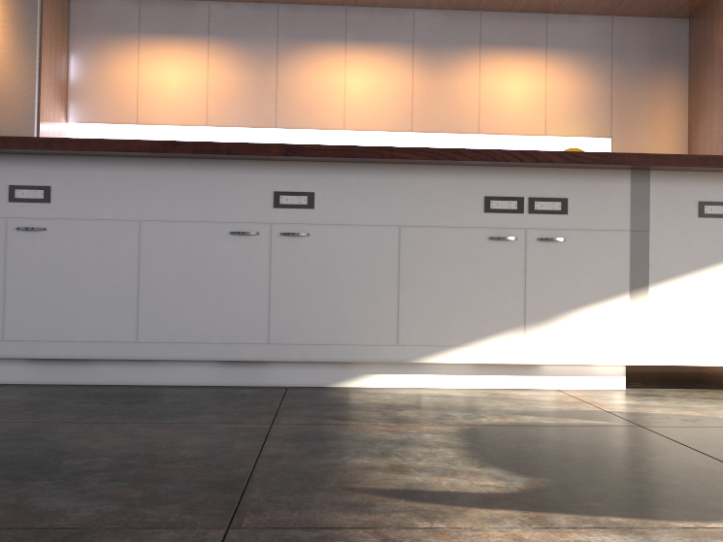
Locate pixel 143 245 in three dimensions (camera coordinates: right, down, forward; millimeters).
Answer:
(-865, -100, 3430)

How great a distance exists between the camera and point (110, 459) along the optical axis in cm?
197

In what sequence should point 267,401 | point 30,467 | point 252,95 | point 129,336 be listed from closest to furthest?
point 30,467
point 267,401
point 129,336
point 252,95

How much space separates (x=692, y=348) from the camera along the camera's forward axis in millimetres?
3506

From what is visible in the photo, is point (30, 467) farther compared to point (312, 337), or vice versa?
point (312, 337)

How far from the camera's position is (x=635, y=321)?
3498mm

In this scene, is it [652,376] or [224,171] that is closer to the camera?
[224,171]

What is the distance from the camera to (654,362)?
11.5 feet

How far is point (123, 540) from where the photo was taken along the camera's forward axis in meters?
1.34

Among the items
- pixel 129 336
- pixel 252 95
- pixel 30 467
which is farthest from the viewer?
pixel 252 95

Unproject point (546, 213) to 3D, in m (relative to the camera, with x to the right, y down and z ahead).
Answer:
(0.76, -0.23, 3.49)

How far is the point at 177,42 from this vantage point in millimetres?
6109

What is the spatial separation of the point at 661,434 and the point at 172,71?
15.3 feet

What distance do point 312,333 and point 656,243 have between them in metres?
1.46

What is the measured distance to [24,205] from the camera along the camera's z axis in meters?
3.41

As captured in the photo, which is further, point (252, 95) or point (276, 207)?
point (252, 95)

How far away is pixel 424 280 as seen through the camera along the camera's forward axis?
3.47 metres

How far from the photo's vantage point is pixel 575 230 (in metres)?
3.50

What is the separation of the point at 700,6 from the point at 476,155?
3.54 m

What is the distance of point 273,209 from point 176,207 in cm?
38

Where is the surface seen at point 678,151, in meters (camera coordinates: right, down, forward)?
(2.32, -0.87, 6.23)

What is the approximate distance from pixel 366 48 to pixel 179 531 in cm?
519

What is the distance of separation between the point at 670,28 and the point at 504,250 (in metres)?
3.65
